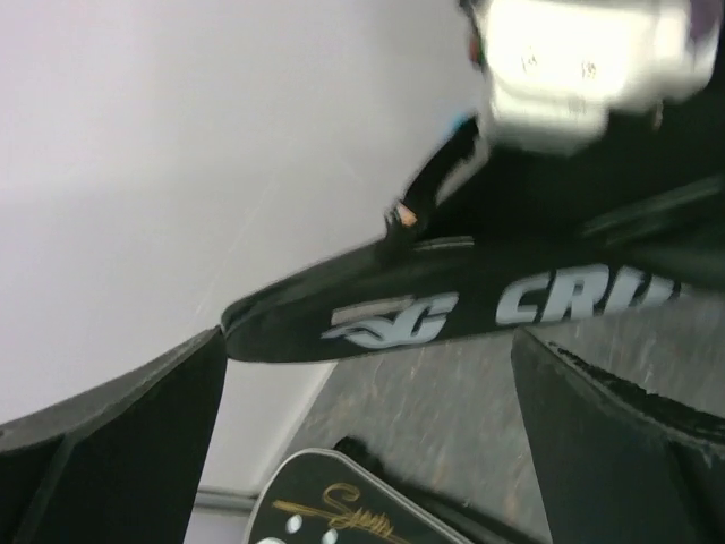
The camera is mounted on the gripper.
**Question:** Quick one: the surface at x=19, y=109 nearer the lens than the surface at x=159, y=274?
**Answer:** yep

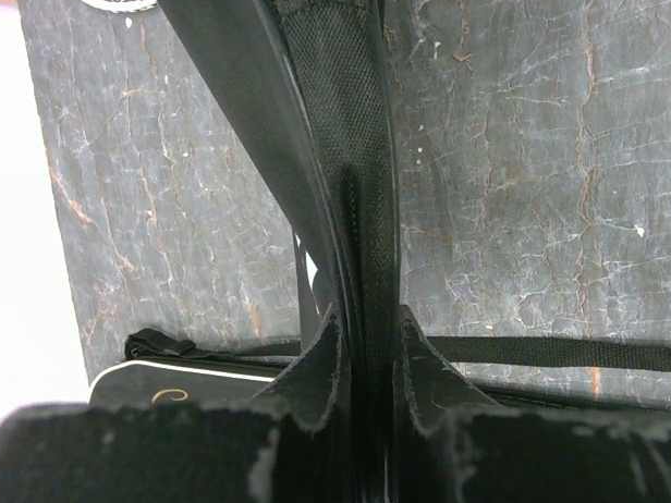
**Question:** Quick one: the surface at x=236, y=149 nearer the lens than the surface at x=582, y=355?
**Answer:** nope

